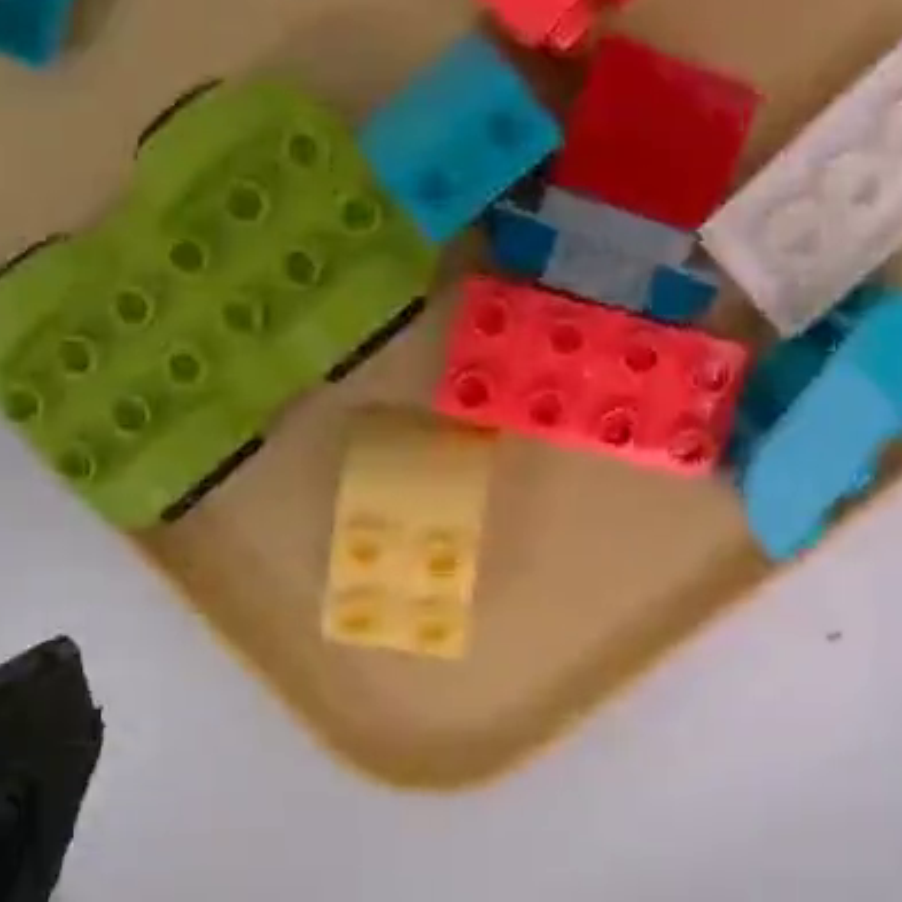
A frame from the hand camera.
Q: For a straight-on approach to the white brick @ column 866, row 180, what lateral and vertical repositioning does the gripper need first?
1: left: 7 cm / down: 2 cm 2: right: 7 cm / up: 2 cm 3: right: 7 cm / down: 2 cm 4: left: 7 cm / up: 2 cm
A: 2
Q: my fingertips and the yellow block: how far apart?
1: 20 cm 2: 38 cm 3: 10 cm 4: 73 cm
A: 3
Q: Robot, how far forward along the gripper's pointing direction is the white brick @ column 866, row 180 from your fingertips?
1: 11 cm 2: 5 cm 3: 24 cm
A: 1
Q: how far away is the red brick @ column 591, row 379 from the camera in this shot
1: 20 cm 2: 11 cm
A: 1
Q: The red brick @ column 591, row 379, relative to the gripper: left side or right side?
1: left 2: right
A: 2
